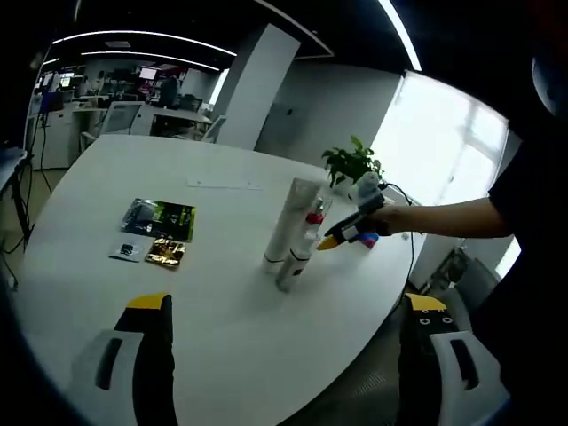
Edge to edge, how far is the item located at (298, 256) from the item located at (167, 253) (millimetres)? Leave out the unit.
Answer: 166
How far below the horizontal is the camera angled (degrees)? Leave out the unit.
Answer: 25
